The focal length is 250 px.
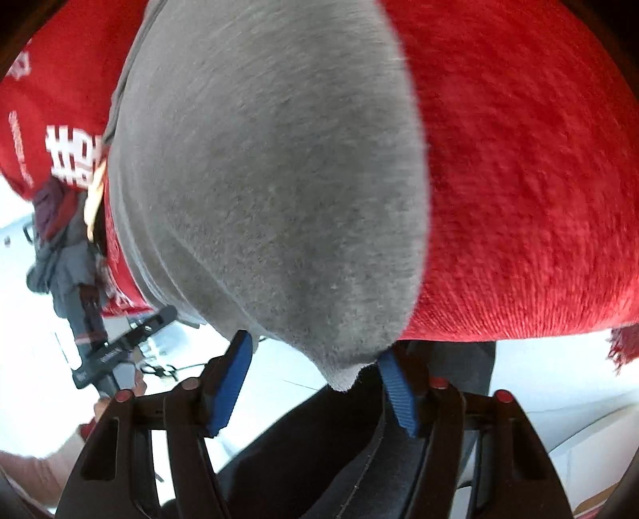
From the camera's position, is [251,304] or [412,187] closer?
[412,187]

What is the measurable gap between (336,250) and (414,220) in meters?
0.03

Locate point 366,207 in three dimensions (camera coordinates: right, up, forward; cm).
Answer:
(1.6, 2.0, 7.4)

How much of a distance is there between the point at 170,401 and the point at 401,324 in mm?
90

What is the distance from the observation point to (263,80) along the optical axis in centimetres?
6.7

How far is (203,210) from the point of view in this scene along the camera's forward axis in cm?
10.6

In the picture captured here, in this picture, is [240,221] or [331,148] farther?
[240,221]

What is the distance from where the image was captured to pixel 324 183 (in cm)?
7.5

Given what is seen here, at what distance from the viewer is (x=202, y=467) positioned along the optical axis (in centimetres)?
4.1

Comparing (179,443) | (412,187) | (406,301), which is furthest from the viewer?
(406,301)

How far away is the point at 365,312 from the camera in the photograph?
0.301 ft

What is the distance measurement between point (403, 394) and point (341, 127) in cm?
8.8

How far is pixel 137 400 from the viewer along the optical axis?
0.06m

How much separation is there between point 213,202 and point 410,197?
0.264ft

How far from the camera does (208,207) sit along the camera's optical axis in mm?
103

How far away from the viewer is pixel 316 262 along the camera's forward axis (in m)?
0.09

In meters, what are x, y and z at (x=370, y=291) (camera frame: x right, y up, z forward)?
(0.020, -0.008, 0.088)

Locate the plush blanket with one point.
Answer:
(539, 179)
